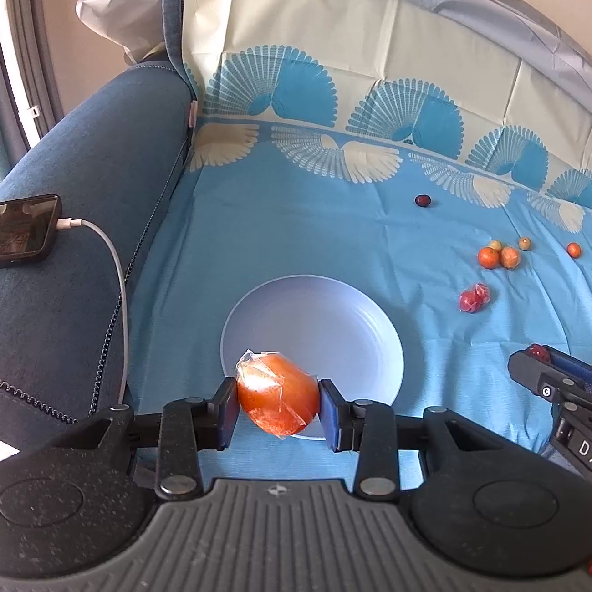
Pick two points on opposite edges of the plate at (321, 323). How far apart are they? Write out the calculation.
Actual size ≈ 19.7 cm
Edge pixels: (228, 316), (402, 352)
Apparent size = √((402 - 228)² + (352 - 316)²) = 178 px
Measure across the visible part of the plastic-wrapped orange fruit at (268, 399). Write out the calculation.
Actual size ≈ 3.0 cm
Edge pixels: (253, 421), (294, 364)
Apparent size = √((294 - 253)² + (421 - 364)²) = 70 px
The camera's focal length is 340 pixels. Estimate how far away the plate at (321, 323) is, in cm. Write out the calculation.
Distance from the camera = focal length · actual size / apparent size = 340 · 19.7 / 178 = 37.6 cm
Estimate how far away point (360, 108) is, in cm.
58.8
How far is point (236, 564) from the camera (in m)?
0.041
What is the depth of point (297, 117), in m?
0.605
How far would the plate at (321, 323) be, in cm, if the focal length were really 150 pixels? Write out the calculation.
Distance from the camera = focal length · actual size / apparent size = 150 · 19.7 / 178 = 16.6 cm
